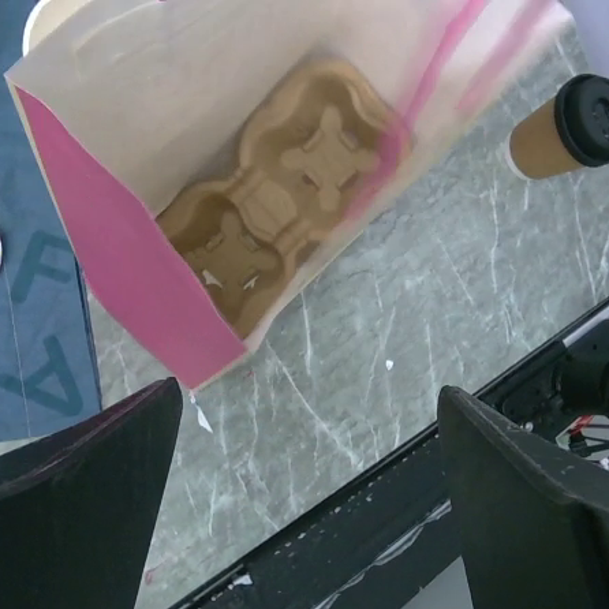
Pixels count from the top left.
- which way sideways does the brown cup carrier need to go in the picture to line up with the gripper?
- right
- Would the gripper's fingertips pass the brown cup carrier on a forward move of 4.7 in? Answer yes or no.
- no
